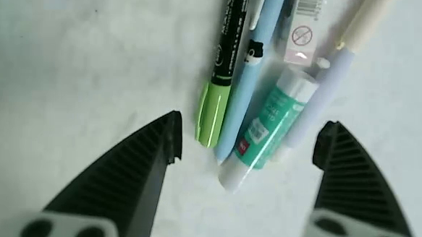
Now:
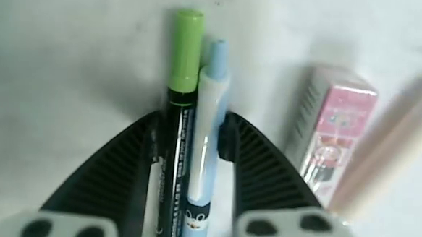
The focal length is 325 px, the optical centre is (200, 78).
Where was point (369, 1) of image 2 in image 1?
out of view
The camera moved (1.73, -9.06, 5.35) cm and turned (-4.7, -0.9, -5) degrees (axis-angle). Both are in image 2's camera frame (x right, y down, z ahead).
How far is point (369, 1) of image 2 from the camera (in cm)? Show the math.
Same point in image 1: out of view, so can't triangulate
Depth by eye: about 13.4 cm
